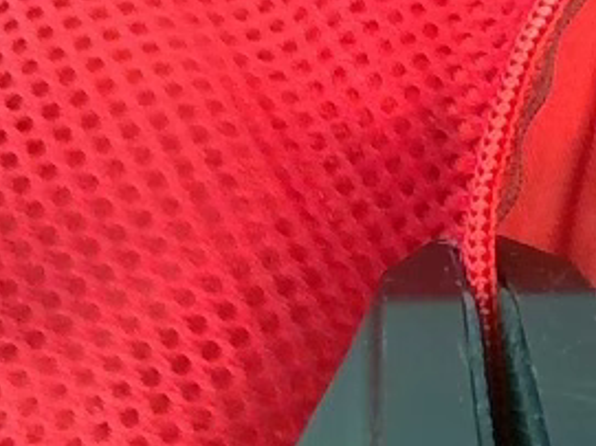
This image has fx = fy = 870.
Is pixel (374, 51) less than 200 millimetres from the camera? Reply YES or NO.
YES
Please report the distance between the lens and pixel (434, 255). No need to be exact. Tell me briefly.
Looks like 90 millimetres.
Distance between pixel (163, 315) and pixel (434, 255) please
No need to be exact. Answer in a sentence.
I get 38 millimetres.
If I'm looking through this camera, how far away is pixel (214, 440)? No need to be exact. Tell me briefly.
103 millimetres or so.
Given pixel (493, 251) and pixel (247, 183), return the one closer to the camera. Tell me briefly.
Looks like pixel (493, 251).
So how far away from us is pixel (163, 315) in this picture? No need to be exact. Answer in a sentence.
It's about 110 millimetres away.
distance camera pixel (381, 238)
No need to be exact. Tell me briefly.
108 millimetres from the camera.
